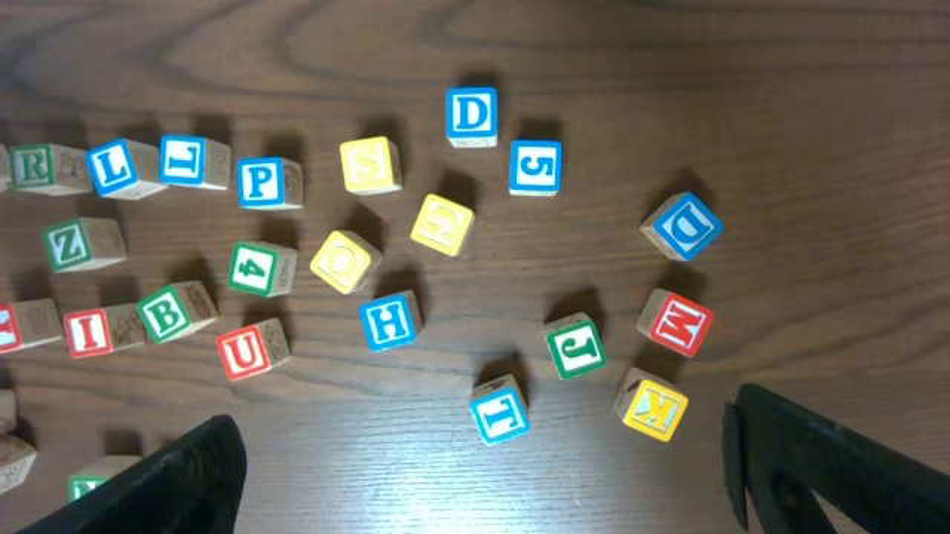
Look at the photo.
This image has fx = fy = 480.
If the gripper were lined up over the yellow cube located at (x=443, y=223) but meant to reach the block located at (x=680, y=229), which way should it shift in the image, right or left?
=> Right
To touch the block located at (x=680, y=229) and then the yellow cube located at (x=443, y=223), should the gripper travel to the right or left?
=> Left
